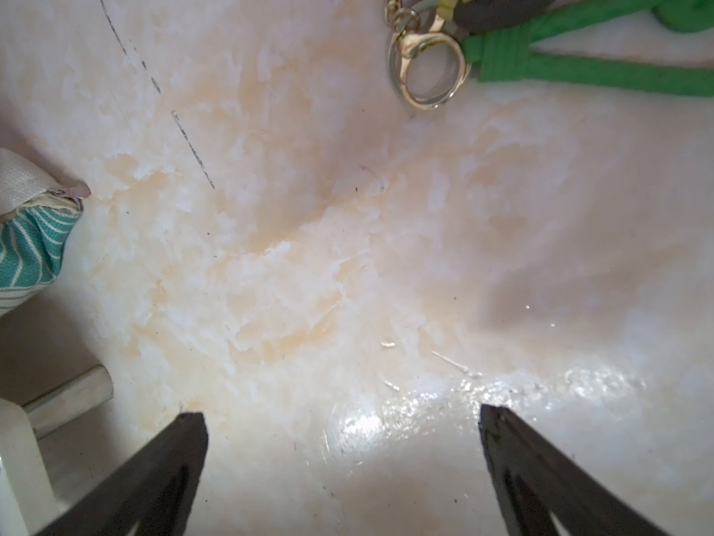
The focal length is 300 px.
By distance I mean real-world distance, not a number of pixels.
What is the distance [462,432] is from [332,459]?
0.243ft

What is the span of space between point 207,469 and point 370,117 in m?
0.235

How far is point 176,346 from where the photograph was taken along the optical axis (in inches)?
7.44

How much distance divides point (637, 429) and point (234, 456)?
0.208 m

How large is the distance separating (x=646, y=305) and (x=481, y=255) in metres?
0.055

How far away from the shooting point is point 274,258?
5.94 inches

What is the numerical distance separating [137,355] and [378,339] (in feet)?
0.585

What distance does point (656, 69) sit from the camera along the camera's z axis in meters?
0.091

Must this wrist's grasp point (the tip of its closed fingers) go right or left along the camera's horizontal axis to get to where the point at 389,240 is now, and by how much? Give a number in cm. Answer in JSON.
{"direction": "right", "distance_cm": 1.9}

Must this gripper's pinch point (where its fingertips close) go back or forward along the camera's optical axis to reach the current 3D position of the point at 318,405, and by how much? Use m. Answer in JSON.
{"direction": "forward", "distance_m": 0.067}

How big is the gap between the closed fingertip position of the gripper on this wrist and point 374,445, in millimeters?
72

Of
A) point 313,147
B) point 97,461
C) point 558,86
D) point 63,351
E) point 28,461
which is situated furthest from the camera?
point 97,461

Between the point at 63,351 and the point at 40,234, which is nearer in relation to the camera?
the point at 40,234

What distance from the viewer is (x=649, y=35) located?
92mm

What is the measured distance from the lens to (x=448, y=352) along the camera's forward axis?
0.439 ft

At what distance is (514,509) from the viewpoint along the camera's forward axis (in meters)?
0.083

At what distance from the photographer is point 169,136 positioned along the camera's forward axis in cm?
15.4

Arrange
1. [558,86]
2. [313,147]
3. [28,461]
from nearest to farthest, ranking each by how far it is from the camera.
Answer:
[558,86] < [313,147] < [28,461]

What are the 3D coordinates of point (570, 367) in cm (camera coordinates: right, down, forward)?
(8.1, 3.5, 12.0)

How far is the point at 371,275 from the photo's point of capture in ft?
0.449

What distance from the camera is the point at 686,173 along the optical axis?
0.098 metres

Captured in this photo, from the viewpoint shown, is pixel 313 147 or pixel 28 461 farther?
pixel 28 461

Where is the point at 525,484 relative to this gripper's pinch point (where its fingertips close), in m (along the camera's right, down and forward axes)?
(0.046, 0.001, -0.018)

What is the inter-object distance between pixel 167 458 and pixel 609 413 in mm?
151

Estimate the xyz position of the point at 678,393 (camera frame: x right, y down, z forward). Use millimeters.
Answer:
(112, 41, 111)

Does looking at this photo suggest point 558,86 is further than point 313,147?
No

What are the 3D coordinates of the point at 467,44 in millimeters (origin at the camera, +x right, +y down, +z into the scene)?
(36, -69, 100)
